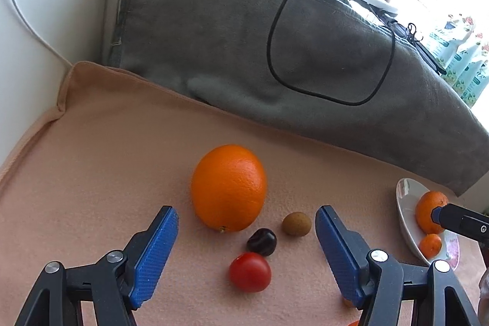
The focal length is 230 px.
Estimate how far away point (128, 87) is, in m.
0.251
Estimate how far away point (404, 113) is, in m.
0.276
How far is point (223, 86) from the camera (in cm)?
28.8
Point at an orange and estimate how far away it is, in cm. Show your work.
Location: (229, 178)
Edge pixels: (227, 145), (230, 231)
Size in the image = √((230 - 227)² + (231 - 145)²) = 86 px
Physical size ≈ 7.0 cm
Depth = focal length · physical size / size in the image = 230 · 7.0 / 86 = 18.7 cm
